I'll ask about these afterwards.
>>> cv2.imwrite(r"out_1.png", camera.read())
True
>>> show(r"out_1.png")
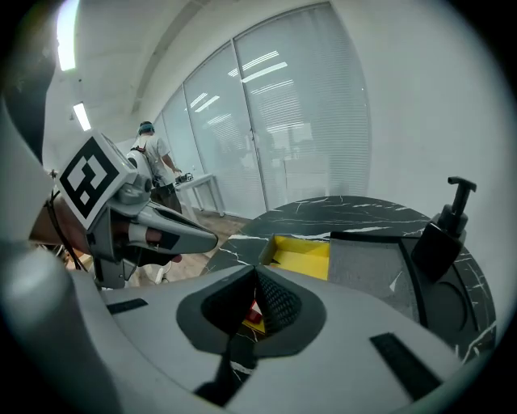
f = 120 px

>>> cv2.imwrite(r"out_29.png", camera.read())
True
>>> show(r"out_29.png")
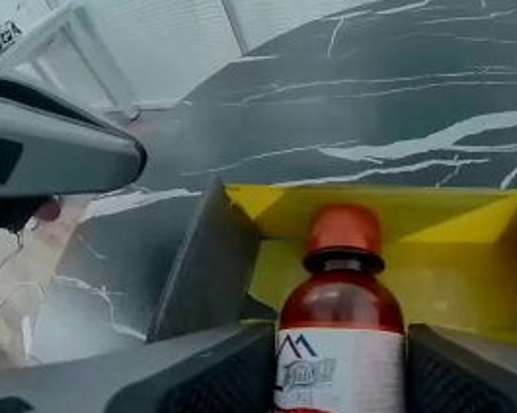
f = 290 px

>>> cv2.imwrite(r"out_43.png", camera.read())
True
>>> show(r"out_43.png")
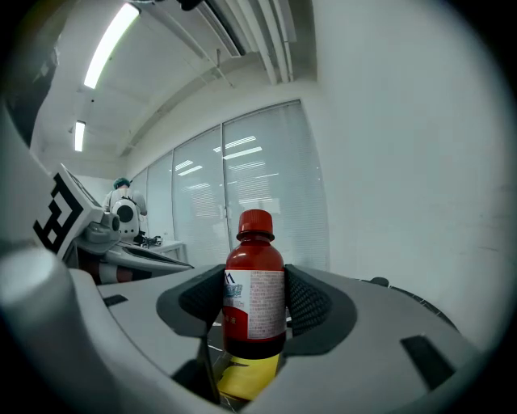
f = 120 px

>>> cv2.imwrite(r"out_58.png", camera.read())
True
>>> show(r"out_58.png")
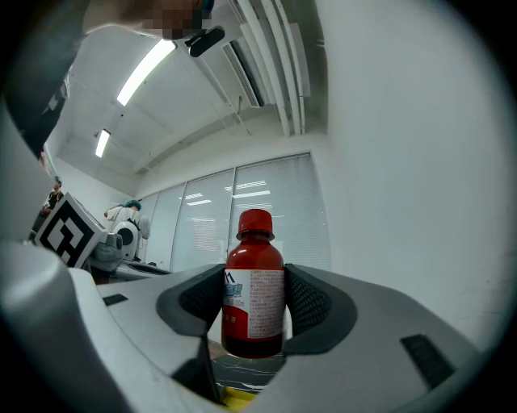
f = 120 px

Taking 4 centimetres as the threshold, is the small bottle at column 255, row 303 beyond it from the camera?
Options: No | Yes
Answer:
Yes
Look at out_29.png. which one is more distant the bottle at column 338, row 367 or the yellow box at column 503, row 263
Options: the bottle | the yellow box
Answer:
the yellow box
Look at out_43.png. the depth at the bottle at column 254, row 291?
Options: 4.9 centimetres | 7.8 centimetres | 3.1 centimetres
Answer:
7.8 centimetres
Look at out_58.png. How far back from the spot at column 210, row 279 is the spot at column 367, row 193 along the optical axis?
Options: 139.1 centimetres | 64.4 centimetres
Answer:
64.4 centimetres
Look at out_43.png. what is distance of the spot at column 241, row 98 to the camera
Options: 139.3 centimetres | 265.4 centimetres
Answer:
139.3 centimetres
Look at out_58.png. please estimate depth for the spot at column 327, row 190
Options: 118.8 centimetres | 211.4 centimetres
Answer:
118.8 centimetres
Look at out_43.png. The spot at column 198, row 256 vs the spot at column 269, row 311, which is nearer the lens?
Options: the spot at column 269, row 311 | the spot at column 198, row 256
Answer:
the spot at column 269, row 311
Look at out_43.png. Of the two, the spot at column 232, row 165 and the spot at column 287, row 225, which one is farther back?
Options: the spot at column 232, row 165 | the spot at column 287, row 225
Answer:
the spot at column 232, row 165
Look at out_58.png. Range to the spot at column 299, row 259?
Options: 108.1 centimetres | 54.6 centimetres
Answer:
108.1 centimetres
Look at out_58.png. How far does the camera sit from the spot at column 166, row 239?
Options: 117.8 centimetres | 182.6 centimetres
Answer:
182.6 centimetres
